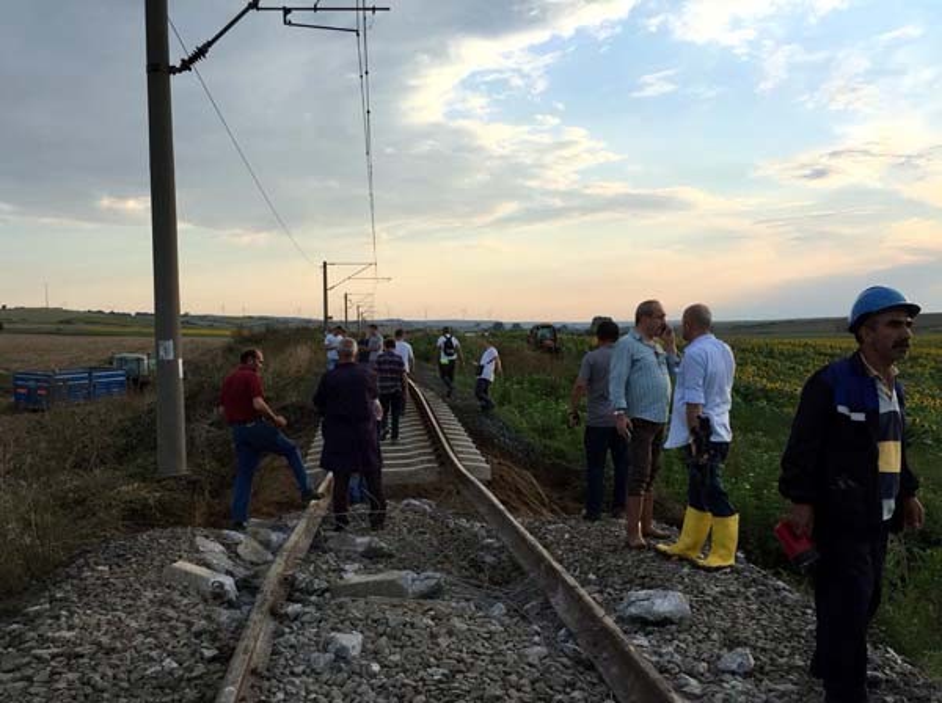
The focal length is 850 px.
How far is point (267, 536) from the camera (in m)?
7.383
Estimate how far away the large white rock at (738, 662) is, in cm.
428.9
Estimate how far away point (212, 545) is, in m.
6.676
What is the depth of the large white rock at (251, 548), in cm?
678.1
